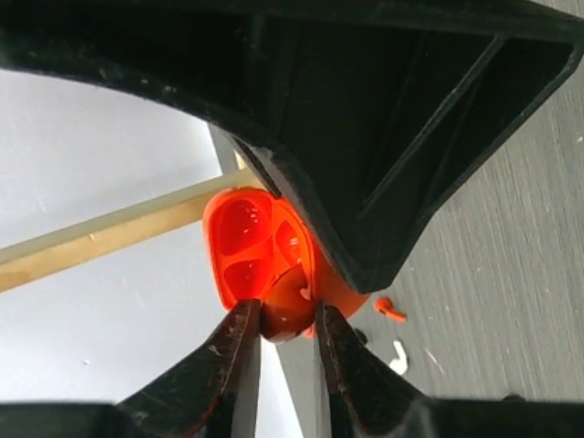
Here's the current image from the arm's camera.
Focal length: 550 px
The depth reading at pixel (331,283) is 14.4 centimetres.
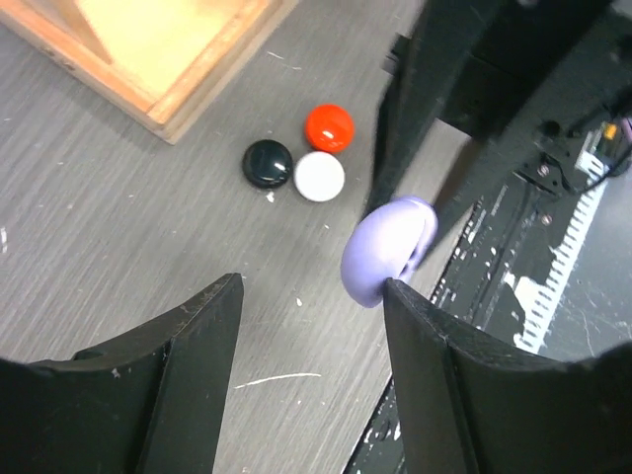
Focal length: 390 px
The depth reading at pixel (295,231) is 38.2 centimetres.
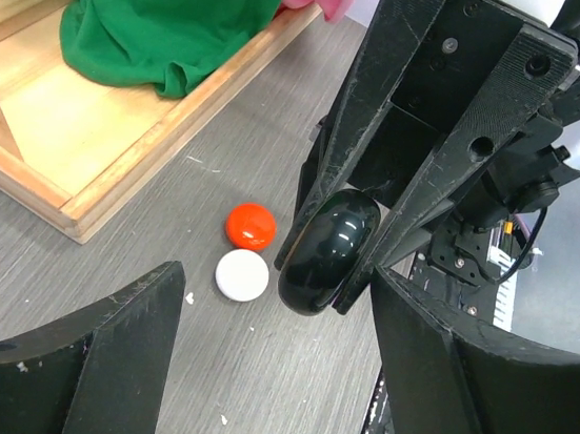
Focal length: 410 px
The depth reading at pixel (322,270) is 13.4 centimetres.
